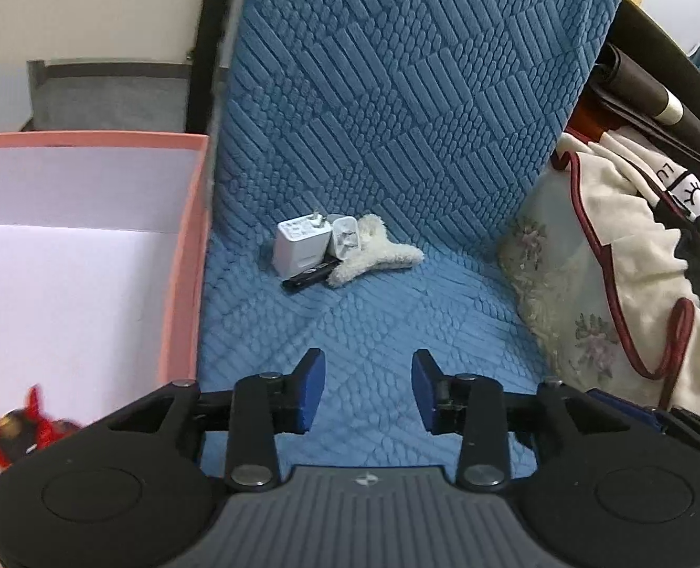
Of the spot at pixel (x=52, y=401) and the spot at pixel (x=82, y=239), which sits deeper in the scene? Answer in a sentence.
Looking at the spot at pixel (x=52, y=401) and the spot at pixel (x=82, y=239), the one further back is the spot at pixel (x=82, y=239).
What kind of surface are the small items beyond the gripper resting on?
Blue quilted fabric
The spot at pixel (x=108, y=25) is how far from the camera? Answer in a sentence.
The depth of the spot at pixel (x=108, y=25) is 24cm.
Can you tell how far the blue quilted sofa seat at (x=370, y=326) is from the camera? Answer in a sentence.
The blue quilted sofa seat at (x=370, y=326) sits 38cm from the camera.
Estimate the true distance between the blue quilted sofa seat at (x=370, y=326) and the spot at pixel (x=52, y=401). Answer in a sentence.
The direct distance between the blue quilted sofa seat at (x=370, y=326) and the spot at pixel (x=52, y=401) works out to 30cm.
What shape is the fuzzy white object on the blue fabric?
Branched, with rounded arms
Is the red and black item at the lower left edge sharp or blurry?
Blurry
